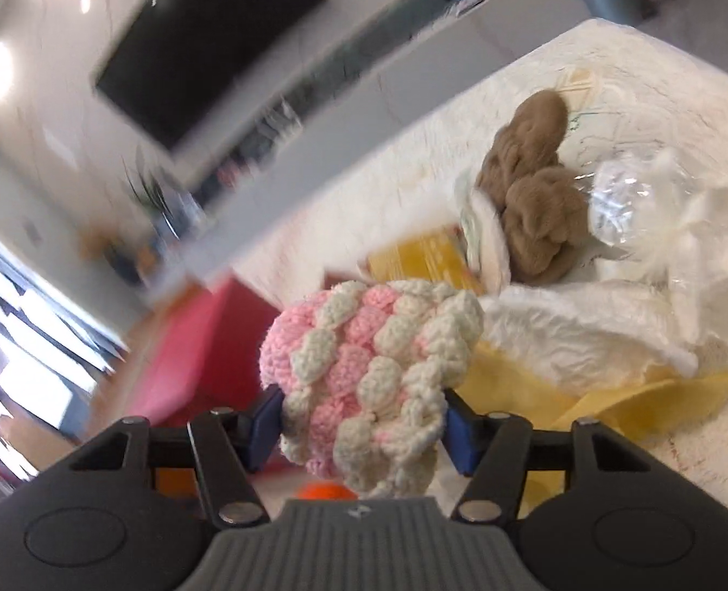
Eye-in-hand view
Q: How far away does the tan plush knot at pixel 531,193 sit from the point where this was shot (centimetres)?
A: 21.9
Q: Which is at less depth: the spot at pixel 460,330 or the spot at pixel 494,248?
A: spot at pixel 460,330
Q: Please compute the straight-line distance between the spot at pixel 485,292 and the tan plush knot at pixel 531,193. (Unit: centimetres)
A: 6.8
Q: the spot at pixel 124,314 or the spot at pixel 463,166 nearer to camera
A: spot at pixel 463,166
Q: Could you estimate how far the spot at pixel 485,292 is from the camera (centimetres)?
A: 24.6
